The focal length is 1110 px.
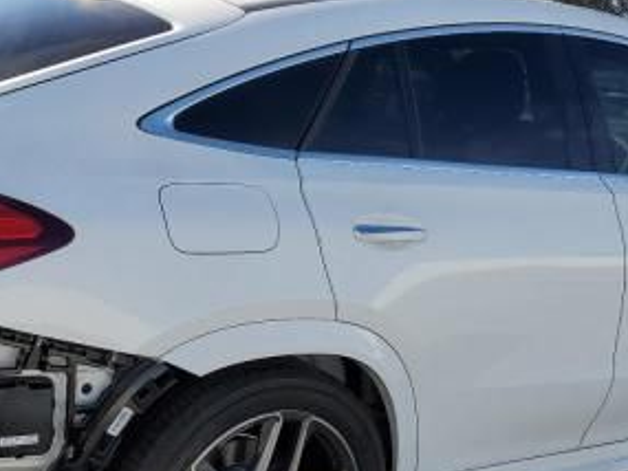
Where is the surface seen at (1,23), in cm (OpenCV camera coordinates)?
(-86, -58, 308)

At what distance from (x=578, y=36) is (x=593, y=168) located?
44cm

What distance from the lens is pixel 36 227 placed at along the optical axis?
7.79 ft

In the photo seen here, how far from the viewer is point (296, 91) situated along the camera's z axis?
9.49 feet

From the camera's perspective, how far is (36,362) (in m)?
2.42

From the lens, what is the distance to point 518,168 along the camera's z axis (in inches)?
130

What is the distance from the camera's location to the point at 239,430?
2.69 m

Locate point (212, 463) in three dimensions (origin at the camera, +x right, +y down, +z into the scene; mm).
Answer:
(-258, 581, 2787)

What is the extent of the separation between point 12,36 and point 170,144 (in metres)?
0.63

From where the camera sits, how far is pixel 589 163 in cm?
349

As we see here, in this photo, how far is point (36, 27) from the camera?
9.77 feet

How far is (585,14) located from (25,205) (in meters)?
2.08

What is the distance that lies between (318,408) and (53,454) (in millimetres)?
682

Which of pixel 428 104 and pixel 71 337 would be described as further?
pixel 428 104

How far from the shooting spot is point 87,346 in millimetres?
2446

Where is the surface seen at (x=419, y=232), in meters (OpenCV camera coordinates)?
(0.28, -0.01, 2.93)

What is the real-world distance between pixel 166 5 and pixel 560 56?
1.29 m

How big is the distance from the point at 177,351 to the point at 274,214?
41cm

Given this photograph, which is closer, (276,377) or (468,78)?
(276,377)

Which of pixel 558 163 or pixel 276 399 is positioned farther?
pixel 558 163

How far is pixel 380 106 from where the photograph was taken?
120 inches
